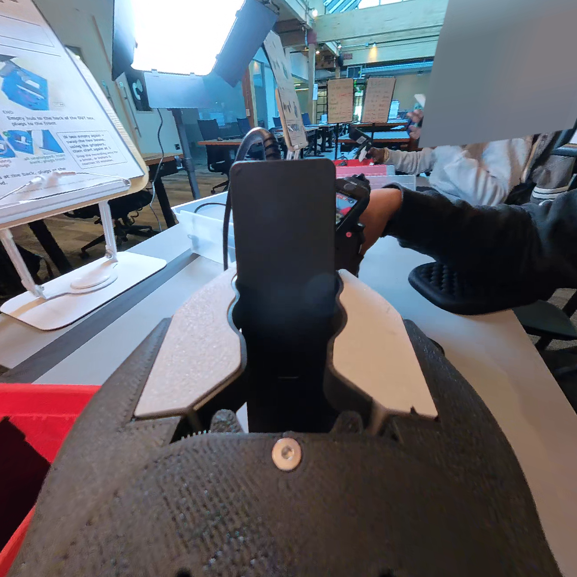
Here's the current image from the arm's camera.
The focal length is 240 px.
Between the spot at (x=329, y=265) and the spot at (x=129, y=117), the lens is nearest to the spot at (x=329, y=265).
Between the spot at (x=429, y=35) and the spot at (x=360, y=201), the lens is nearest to the spot at (x=360, y=201).
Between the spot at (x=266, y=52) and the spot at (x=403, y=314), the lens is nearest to the spot at (x=403, y=314).
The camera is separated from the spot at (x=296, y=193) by 0.10 meters.
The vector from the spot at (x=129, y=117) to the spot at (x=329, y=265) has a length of 6.18 meters.
